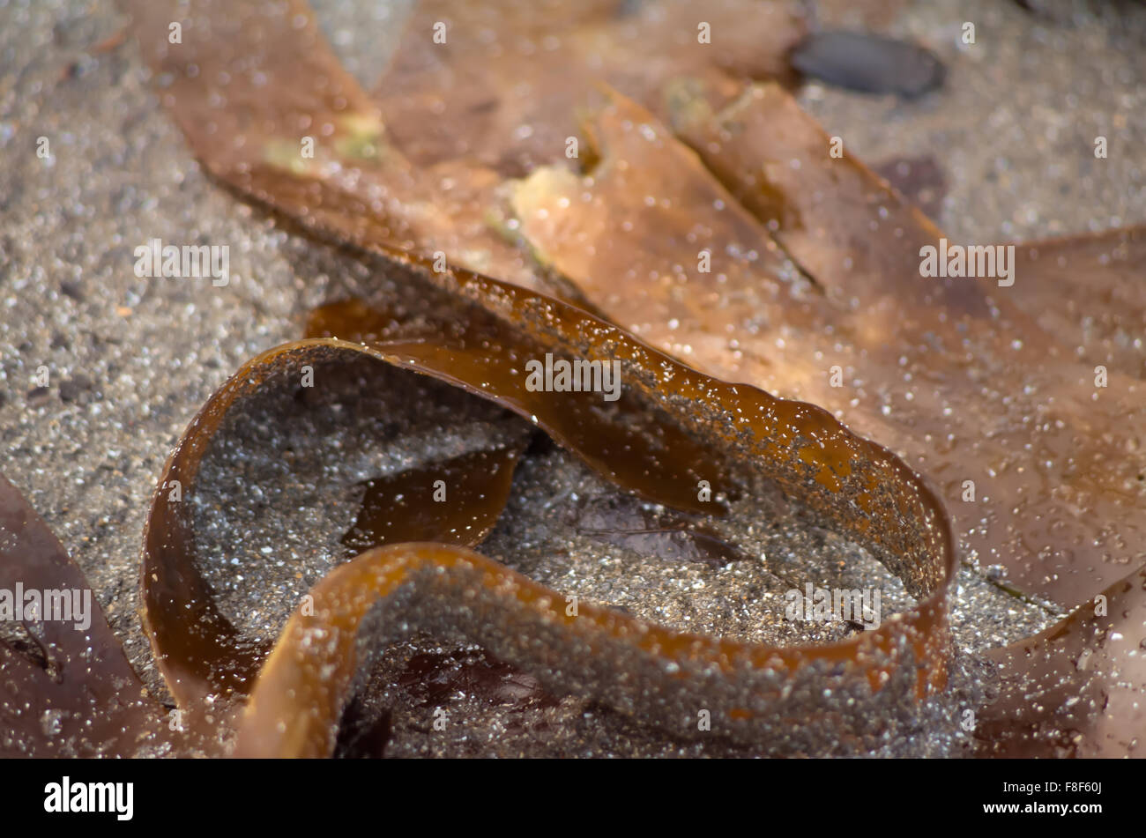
Report the longest visible dimension of the dark pebble at (869, 63).
Answer: Best guess, 0.041 m.
